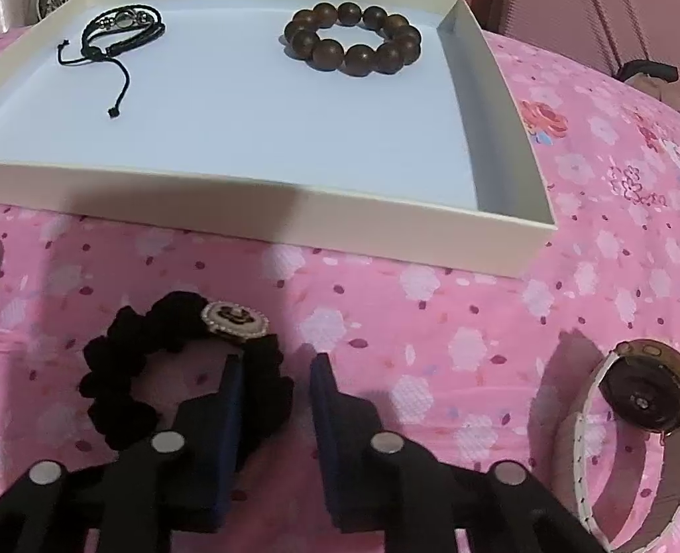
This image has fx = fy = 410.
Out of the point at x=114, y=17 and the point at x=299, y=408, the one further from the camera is the point at x=114, y=17.
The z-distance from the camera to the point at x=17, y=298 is thirteen centimetres.
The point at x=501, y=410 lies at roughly thirteen centimetres from the camera.
